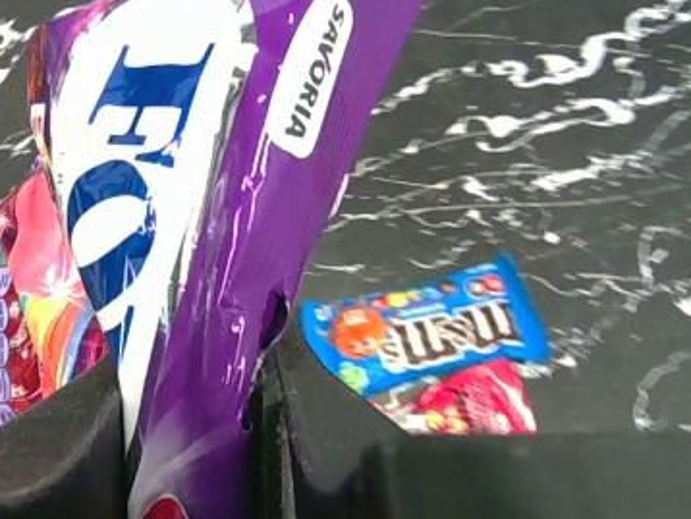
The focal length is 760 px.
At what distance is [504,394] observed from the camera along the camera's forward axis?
0.443m

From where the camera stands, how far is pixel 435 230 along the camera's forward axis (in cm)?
48.1

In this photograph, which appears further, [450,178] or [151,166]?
[450,178]

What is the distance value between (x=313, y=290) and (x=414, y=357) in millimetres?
73

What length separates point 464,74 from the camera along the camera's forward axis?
1.690 ft

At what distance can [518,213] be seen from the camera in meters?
0.489

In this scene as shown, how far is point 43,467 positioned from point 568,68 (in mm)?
509

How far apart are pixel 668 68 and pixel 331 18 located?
1.591 feet

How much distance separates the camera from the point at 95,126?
10.6 centimetres

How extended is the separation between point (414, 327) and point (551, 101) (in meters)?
0.187

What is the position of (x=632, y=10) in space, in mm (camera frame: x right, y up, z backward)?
(195, 171, -541)

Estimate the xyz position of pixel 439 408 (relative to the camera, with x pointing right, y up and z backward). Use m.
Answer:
(0.051, -0.083, -0.436)

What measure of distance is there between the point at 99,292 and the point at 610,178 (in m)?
0.452

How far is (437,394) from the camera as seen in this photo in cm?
44.0

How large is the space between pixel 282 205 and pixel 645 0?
20.43 inches

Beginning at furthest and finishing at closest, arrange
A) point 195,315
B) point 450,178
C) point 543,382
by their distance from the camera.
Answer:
point 450,178 → point 543,382 → point 195,315

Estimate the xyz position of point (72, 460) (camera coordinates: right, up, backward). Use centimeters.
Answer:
(-2.5, -1.9, -6.9)

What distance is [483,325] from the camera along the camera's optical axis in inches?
17.52

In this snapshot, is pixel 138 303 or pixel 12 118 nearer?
pixel 138 303

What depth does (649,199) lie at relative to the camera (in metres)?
0.499

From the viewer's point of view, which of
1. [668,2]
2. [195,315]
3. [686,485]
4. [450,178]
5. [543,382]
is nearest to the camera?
[686,485]

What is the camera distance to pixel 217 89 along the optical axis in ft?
0.323
